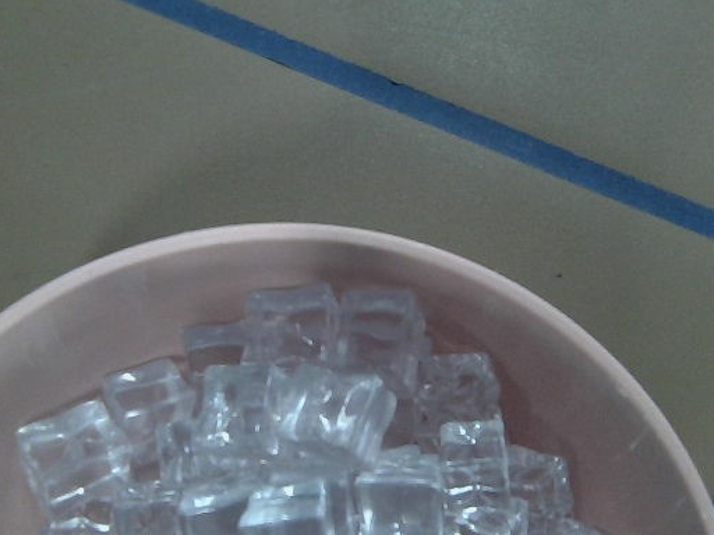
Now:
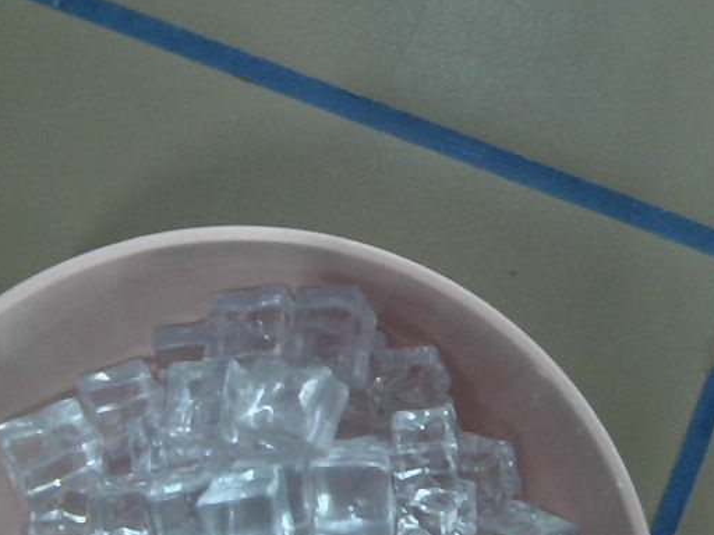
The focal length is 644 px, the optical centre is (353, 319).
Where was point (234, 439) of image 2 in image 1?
[275, 451]
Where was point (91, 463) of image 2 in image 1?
[116, 470]
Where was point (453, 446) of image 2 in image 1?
[507, 462]
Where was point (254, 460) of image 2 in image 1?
[294, 473]
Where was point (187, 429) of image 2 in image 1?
[223, 438]
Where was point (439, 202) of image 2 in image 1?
[483, 199]
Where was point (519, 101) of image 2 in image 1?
[569, 93]
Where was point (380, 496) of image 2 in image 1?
[430, 515]
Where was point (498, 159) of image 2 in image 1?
[546, 154]
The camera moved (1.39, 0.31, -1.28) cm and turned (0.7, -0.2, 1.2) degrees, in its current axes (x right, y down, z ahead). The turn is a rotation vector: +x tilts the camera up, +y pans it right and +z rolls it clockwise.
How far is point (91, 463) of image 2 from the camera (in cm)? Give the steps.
In image 1: (116, 470)
Lens distortion: small
Corrected for the turn = (116, 470) rotated by (-0.7, 0.2, -1.2) degrees = (121, 483)
Disparity in x = 121 - 91 = 30 px
Pixels from centre = 121 - 353 = -232 px
Depth = (focal length * move right - pixels from centre * move ahead) / disparity = (644 * 1.39 - (-232) * (-1.28)) / 30 = (895.16 - 296.96) / 30 = 598.2 / 30 = 19.9 cm
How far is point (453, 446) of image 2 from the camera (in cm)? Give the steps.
In image 1: (507, 462)
Lens distortion: small
Corrected for the turn = (507, 462) rotated by (-0.7, 0.2, -1.2) degrees = (513, 467)
Disparity in x = 513 - 453 = 60 px
Pixels from centre = 513 - 353 = 160 px
Depth = (focal length * move right - pixels from centre * move ahead) / disparity = (644 * 1.39 - 160 * (-1.28)) / 60 = (895.16 - (-204.8)) / 60 = 1099.96 / 60 = 18.3 cm
